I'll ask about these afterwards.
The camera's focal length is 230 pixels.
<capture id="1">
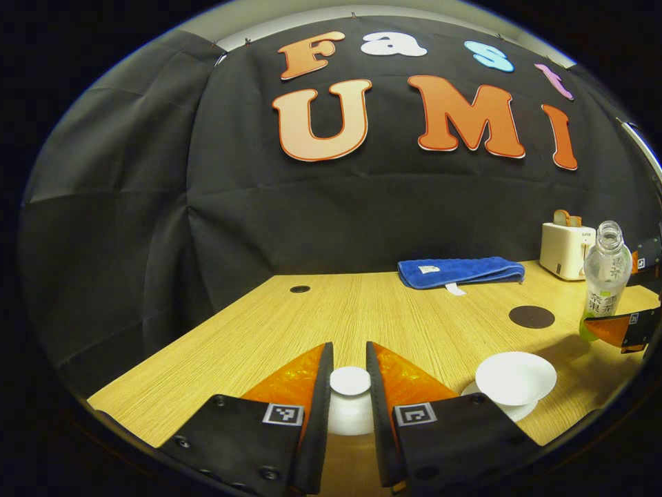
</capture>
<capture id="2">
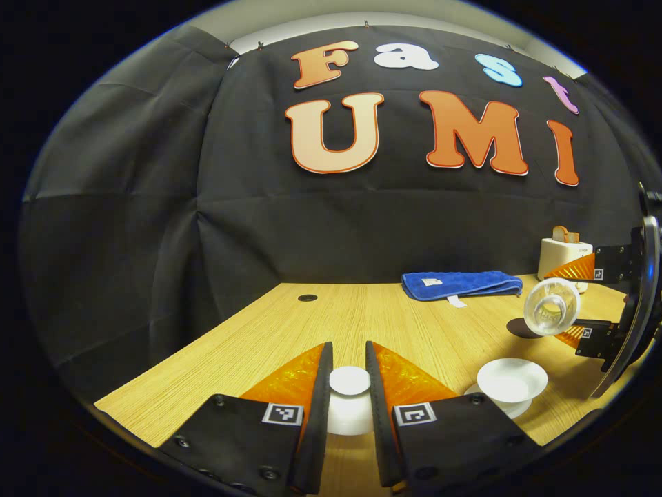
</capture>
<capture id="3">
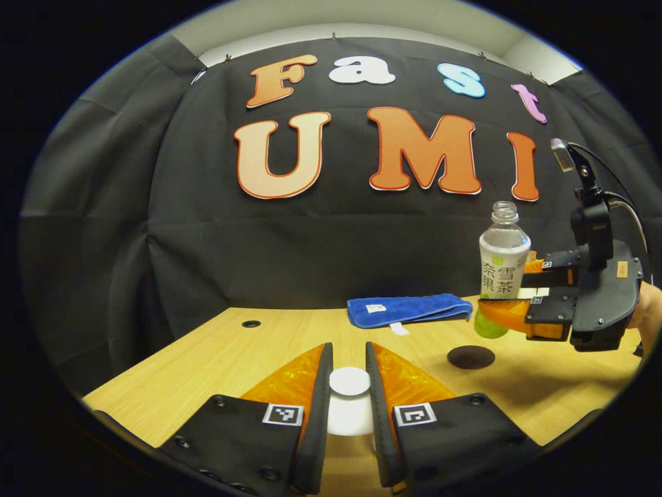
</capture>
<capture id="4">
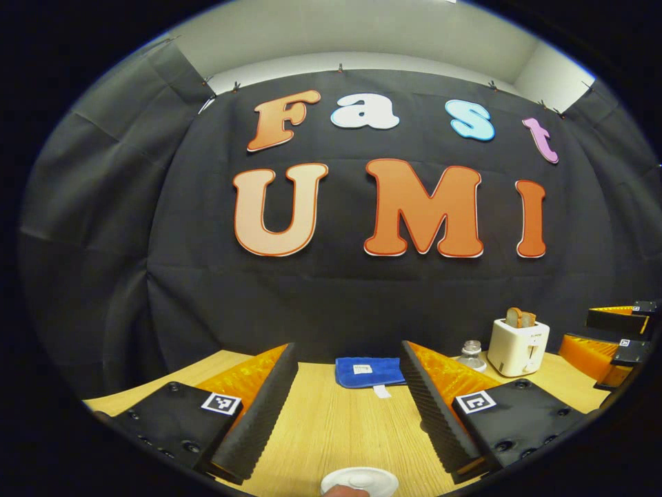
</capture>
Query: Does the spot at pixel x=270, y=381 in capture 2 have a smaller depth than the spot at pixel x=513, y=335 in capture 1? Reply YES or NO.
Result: YES
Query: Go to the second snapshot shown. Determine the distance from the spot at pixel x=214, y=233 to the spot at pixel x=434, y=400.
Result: roughly 74.6 centimetres
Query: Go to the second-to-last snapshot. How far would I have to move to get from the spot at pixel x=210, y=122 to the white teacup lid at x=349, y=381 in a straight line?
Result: roughly 91.1 centimetres
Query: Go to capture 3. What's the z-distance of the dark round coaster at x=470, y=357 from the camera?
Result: roughly 30.8 centimetres
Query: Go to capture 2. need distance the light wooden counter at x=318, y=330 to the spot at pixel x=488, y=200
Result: roughly 62.8 centimetres
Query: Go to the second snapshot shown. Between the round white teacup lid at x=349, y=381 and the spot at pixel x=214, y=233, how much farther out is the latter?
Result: roughly 56.3 centimetres
